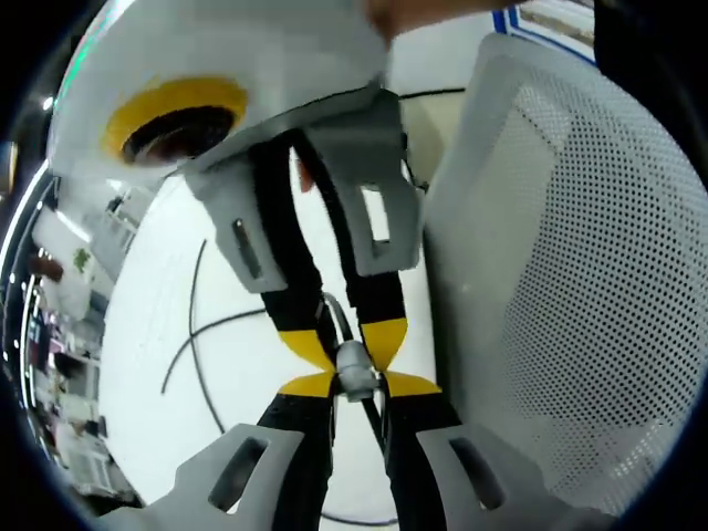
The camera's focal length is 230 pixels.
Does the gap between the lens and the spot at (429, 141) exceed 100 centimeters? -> Yes.
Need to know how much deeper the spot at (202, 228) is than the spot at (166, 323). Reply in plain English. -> The difference in camera distance, the spot at (202, 228) minus the spot at (166, 323), is 9.7 centimeters.
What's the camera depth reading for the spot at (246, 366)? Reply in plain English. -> The distance between the lens and the spot at (246, 366) is 26.7 centimeters.
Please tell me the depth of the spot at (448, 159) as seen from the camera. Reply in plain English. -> The spot at (448, 159) sits 20.4 centimeters from the camera.
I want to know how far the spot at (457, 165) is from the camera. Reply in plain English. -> The camera sees the spot at (457, 165) at a depth of 19.4 centimeters.
